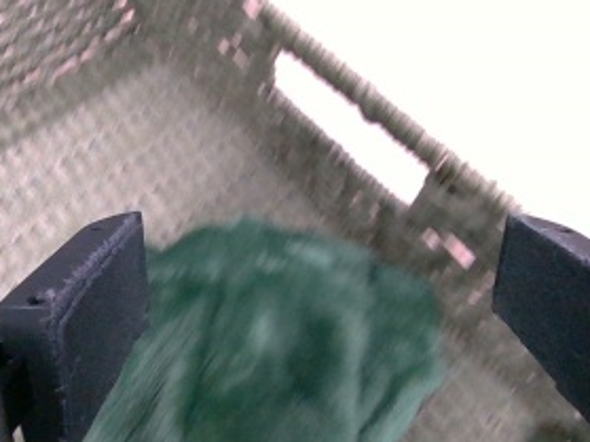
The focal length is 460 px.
(1) How far does the camera sit from point column 125, row 132?
A) 20 cm
B) 14 cm
C) 28 cm
Solution: C
(2) Range to point column 15, row 265?
A) 24 cm
B) 7 cm
C) 16 cm
D) 11 cm
Solution: A
(3) Determine the distance from point column 15, row 265 to point column 468, row 11.
A) 34 cm
B) 17 cm
Solution: A
(4) Kindly provide the distance between point column 506, row 426 and point column 559, row 197.
A) 24 cm
B) 78 cm
C) 43 cm
D) 13 cm
Solution: D
(5) Of point column 468, row 11 and point column 506, row 426, which lies nearer to the camera?
A) point column 468, row 11
B) point column 506, row 426
Solution: B
(6) Point column 259, row 7 — depth?
A) 10 cm
B) 17 cm
Solution: B
(7) I want to know how far point column 96, row 337 is from the camera.
A) 8 cm
B) 13 cm
C) 23 cm
Solution: A
